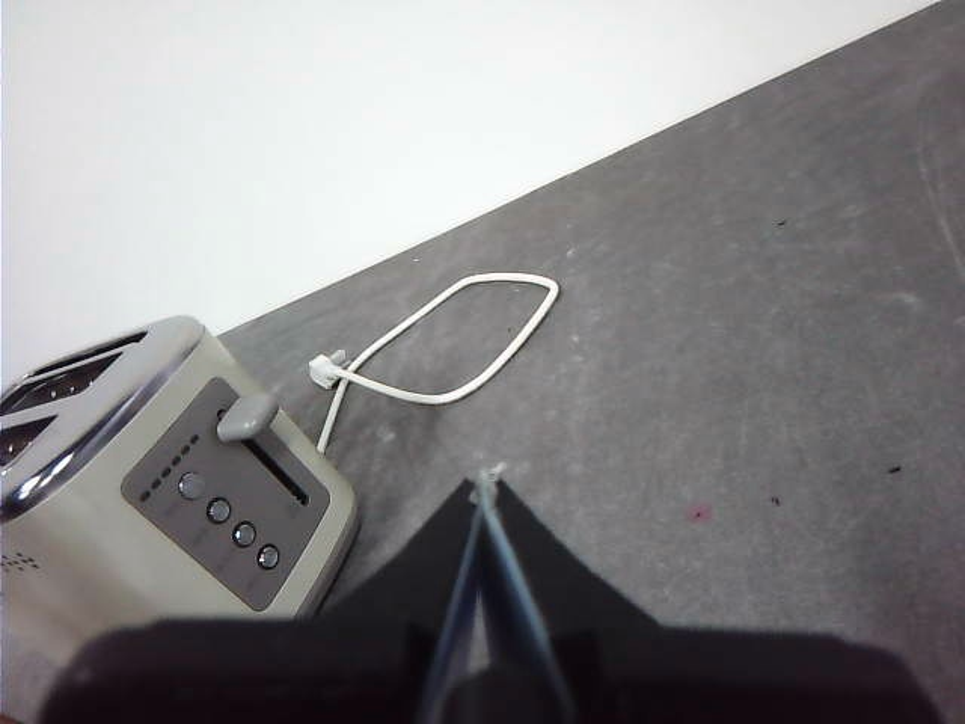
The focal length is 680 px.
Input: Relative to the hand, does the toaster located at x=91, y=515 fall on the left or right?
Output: left
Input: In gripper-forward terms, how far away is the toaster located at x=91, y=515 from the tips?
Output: 6.0 inches
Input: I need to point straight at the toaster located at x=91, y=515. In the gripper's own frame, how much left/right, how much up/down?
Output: left 7.3 inches, down 4.2 inches
